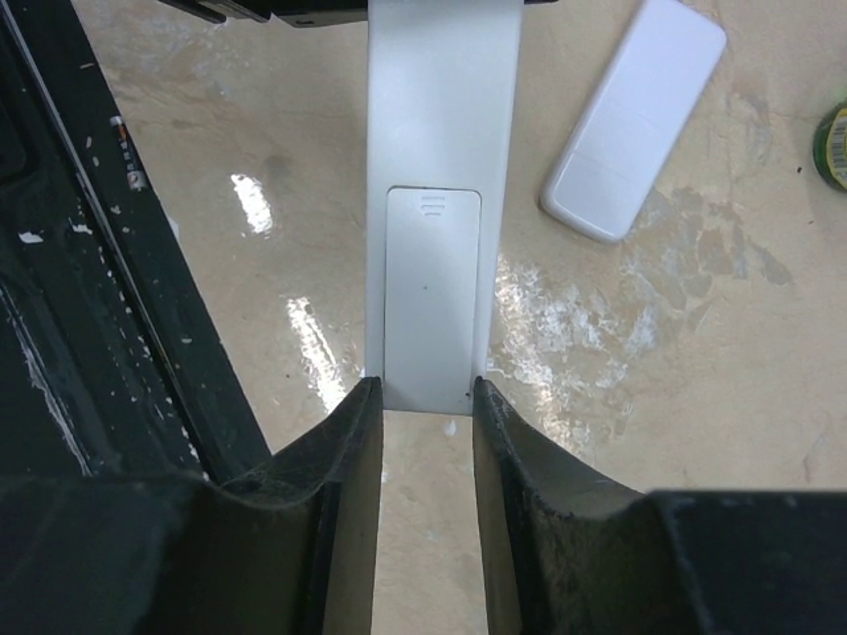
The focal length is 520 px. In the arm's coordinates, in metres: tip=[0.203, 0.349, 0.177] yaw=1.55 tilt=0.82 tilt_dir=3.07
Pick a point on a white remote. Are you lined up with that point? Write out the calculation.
White remote: pixel (598, 185)
Going straight down, the gripper lands at: (429, 388)
Error right in the picture ≈ 0.101 m
Error up in the picture ≈ 0.087 m
Picture right, in the arm's axes = (cos(yaw), sin(yaw)) = (cos(1.55), sin(1.55)) = (0.021, 1.000)
Picture up, in the arm's axes = (-sin(yaw), cos(yaw)) = (-1.000, 0.021)
Move = error right * picture right + error up * picture up = 0.101 * (0.021, 1.000) + 0.087 * (-1.000, 0.021) = (-0.085, 0.103) m
Goal = tip + move = (0.203, 0.349) + (-0.085, 0.103) = (0.118, 0.452) m
Length of the move = sqrt((-0.085)^2 + 0.103^2) = 0.134 m
Lined up (within 0.02 m)? 0.134 >= 0.02, so no
